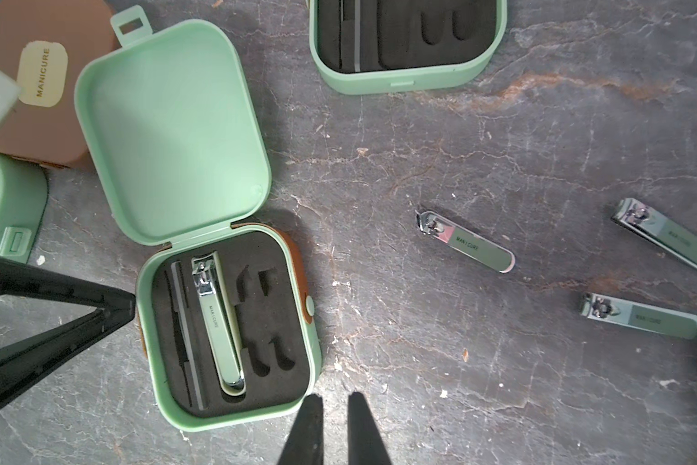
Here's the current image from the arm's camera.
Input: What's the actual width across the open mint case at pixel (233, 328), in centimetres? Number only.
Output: 10.0
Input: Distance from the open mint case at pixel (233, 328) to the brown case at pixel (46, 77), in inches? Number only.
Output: 8.0
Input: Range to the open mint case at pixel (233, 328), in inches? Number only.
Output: 7.9
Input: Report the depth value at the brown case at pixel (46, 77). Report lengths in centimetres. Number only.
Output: 20.9
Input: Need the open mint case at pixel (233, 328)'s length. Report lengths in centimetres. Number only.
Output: 25.6
